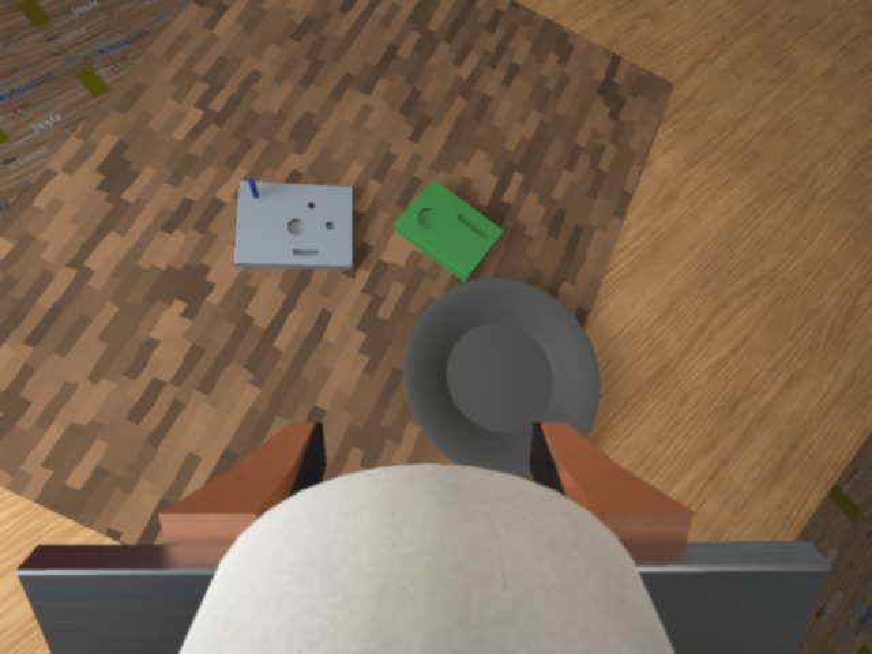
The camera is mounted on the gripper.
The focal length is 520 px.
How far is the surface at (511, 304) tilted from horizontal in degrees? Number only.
17
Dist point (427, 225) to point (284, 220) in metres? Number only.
0.105
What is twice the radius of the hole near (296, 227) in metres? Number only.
0.014
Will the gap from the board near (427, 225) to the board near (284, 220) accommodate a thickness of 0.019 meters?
yes
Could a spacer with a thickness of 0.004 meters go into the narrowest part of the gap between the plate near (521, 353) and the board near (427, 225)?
yes
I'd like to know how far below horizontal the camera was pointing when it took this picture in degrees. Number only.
70
